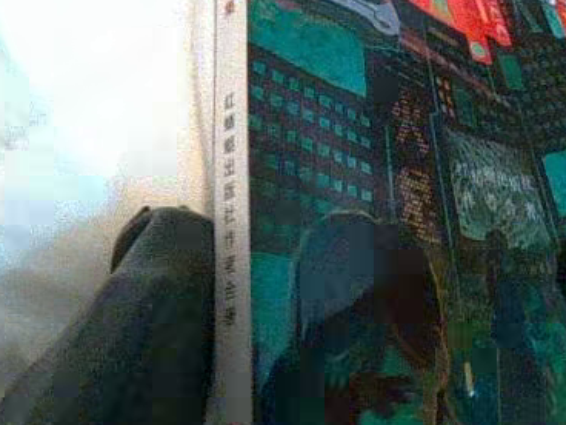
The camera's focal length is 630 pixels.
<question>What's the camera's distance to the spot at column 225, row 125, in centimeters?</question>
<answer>9.6 centimeters</answer>
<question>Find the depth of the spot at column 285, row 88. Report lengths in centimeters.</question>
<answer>9.7 centimeters</answer>
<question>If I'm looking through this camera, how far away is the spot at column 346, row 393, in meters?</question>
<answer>0.088 meters</answer>
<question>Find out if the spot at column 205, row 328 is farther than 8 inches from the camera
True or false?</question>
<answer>False</answer>
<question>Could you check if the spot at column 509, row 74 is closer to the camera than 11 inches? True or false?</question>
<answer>True</answer>
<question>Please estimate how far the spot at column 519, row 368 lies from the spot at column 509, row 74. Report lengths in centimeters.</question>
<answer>6.2 centimeters</answer>
